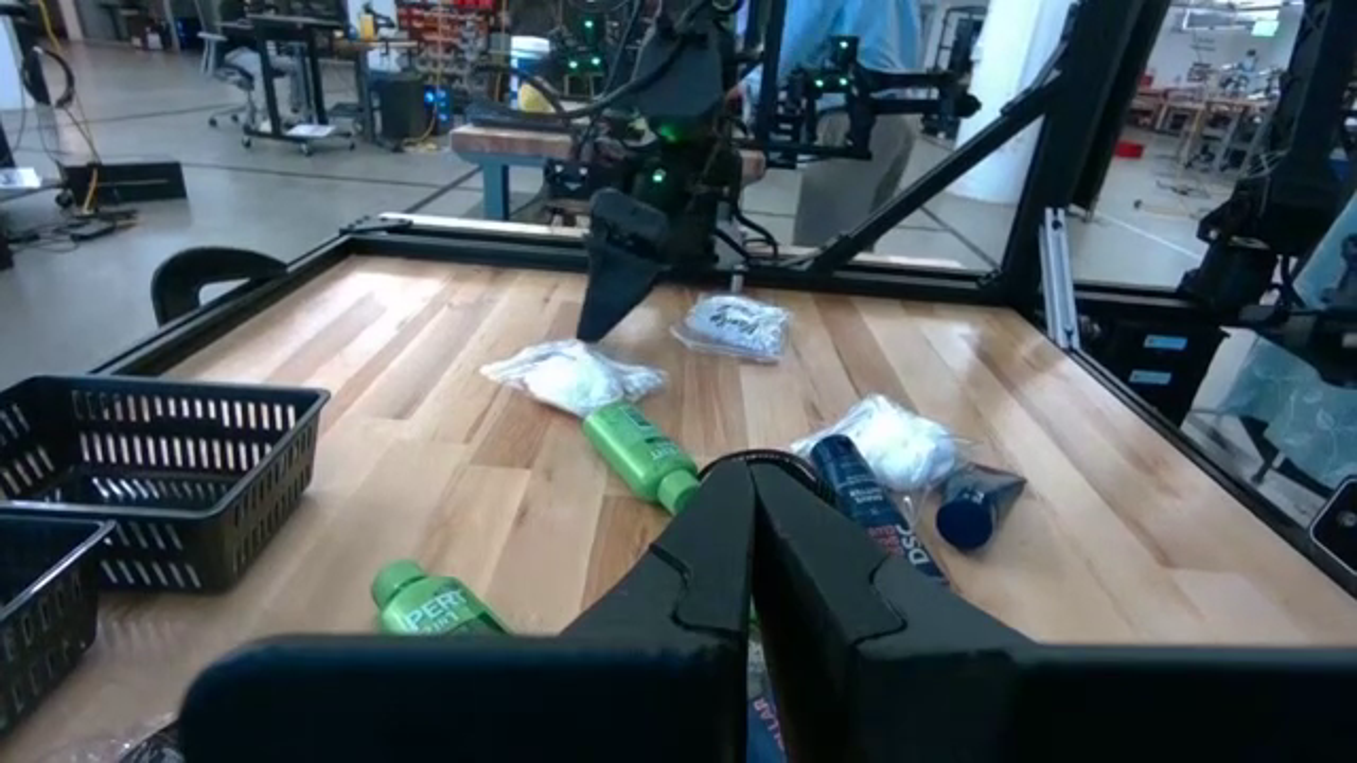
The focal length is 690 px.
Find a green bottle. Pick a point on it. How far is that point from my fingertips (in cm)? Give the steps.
Where the fingertips would meet: at (746, 508), depth ≈ 11.0 cm
Green bottle: at (658, 469), depth ≈ 37.9 cm
Ahead = object depth - fingertip depth = 37.9 - 11.0 = 26.9 cm
Right of the fingertips ≈ -2.4 cm
Down from the fingertips ≈ 2.6 cm
Straight-line distance = √(ahead² + right² + down²) = √(26.9² + (-2.4)² + 2.6²) = 27.1 cm
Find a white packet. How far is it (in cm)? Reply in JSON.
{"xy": [562, 371], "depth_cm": 49.0}
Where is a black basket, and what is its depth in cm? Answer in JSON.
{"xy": [172, 456], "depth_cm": 37.1}
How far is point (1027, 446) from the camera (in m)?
0.48
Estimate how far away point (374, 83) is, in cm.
408.7
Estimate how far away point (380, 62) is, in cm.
404.0
